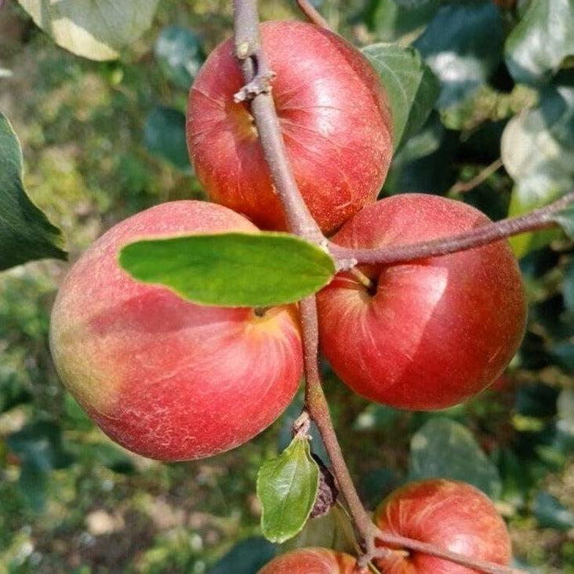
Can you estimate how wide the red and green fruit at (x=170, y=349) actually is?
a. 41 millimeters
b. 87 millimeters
a
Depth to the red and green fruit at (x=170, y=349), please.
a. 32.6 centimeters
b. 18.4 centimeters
b
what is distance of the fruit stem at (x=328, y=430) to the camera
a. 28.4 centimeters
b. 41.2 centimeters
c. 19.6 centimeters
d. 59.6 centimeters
c
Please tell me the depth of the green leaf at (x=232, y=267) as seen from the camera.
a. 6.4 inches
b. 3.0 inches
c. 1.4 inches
a
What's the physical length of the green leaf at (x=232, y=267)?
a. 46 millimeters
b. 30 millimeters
b
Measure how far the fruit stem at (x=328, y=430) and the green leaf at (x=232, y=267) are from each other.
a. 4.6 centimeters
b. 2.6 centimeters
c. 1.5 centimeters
a
